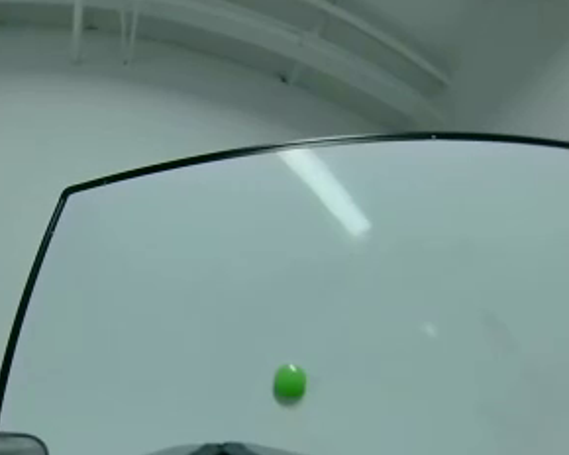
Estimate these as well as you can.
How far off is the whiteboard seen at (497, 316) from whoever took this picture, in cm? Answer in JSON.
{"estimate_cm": 28.1}
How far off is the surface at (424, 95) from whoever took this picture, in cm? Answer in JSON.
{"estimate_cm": 229.0}
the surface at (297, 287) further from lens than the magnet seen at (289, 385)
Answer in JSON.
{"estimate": true}
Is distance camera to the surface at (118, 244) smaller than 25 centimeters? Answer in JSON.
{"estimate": false}
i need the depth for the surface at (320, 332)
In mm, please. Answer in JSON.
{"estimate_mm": 281}
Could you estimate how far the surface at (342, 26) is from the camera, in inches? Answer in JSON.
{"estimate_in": 74.6}
